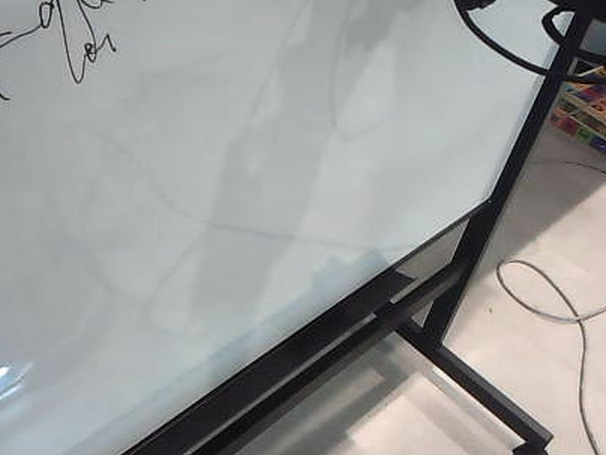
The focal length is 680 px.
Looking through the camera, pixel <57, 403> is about 50.5 cm away.
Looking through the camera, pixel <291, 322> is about 74.1 cm away.
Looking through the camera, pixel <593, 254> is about 185.2 cm away.
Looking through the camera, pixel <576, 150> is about 220.0 cm away.
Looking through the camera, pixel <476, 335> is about 157.1 cm away.
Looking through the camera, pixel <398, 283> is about 88.5 cm away.
